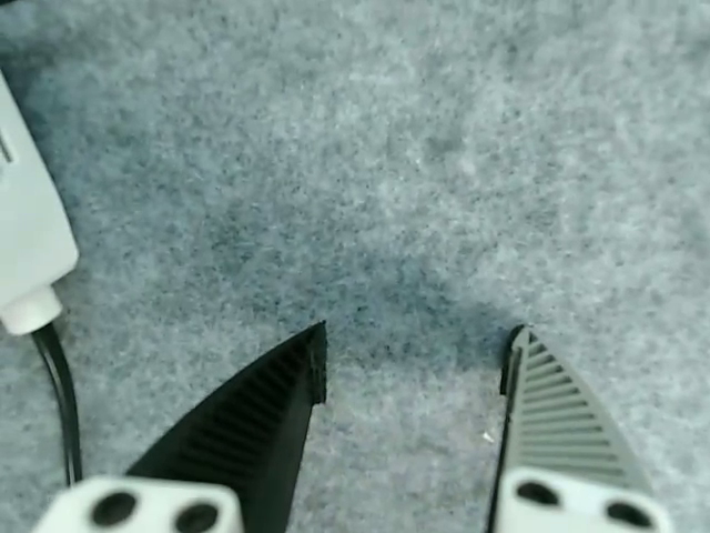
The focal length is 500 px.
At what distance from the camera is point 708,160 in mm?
128

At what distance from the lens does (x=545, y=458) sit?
8.3 cm

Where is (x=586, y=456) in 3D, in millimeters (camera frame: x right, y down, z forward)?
(39, 32, 84)

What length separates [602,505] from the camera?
72 mm

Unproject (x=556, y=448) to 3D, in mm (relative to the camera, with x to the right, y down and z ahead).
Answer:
(34, 31, 86)

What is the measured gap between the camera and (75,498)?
0.235ft

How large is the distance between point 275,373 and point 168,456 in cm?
3.0

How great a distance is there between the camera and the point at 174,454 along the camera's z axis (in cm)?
8.6

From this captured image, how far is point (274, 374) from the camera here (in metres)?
0.11

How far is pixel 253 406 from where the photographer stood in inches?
3.96

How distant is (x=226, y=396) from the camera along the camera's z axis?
10.1 cm

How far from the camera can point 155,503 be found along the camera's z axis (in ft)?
0.24

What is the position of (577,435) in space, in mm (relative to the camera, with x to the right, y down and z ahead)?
(39, 30, 89)
